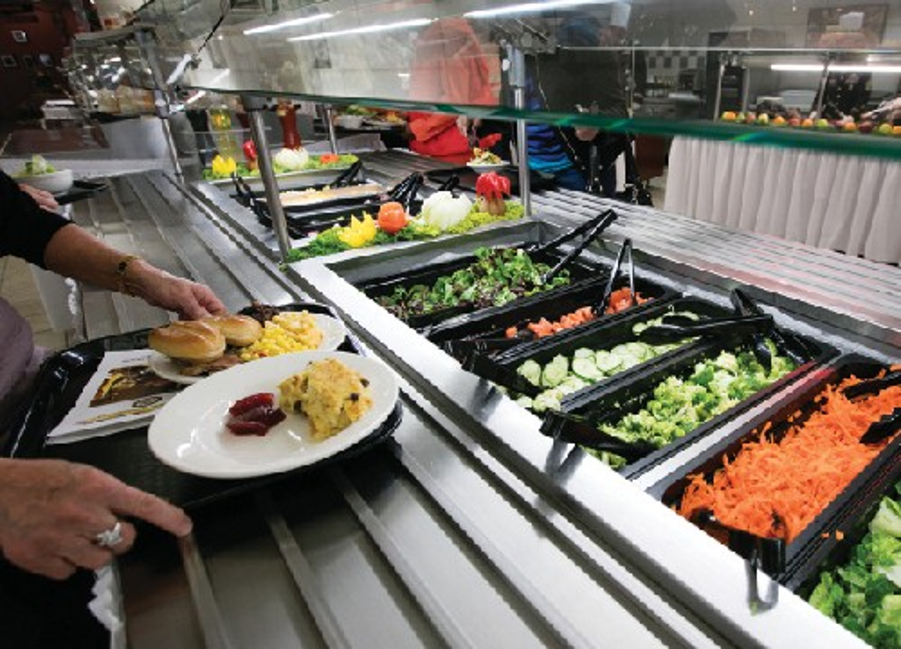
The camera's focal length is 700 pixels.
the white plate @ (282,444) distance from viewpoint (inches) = 28.3
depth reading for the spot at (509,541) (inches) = 24.8
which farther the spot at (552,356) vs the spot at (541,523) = spot at (552,356)
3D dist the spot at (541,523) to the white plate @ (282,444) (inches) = 10.8
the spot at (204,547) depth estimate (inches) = 25.6
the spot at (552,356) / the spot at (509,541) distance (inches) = 14.5
